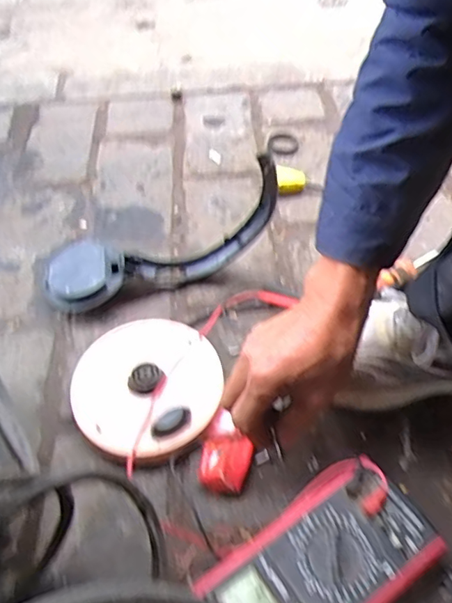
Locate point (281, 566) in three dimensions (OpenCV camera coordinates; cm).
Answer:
(4.1, 19.6, 39.6)

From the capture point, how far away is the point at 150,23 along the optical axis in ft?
5.290

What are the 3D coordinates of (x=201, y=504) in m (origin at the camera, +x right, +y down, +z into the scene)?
(-0.021, 0.173, 0.455)

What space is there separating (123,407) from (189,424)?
6.4 centimetres

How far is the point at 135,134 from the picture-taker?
0.840 m

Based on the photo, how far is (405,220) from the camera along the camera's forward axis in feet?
1.307

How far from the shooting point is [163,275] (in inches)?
24.43

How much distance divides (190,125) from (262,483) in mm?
589

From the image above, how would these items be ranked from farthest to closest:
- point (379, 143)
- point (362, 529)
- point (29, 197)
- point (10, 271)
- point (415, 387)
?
point (29, 197), point (10, 271), point (415, 387), point (362, 529), point (379, 143)

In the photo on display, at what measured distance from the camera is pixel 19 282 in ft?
2.102

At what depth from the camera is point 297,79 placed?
943 millimetres

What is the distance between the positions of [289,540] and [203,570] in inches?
2.95

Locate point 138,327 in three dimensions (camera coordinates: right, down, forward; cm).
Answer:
(-9.2, 2.7, 56.0)

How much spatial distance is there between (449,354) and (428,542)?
5.83 inches

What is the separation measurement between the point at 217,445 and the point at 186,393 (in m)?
0.056

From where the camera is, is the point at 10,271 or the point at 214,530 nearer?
the point at 214,530

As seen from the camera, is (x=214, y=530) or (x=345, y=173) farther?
(x=214, y=530)

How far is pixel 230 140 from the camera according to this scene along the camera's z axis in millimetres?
814

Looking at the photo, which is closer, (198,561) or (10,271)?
(198,561)

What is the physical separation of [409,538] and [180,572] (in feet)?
0.595

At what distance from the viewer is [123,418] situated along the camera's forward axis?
48.7cm

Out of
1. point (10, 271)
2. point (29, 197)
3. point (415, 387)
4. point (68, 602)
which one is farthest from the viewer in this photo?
point (29, 197)

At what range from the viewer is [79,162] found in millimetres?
802
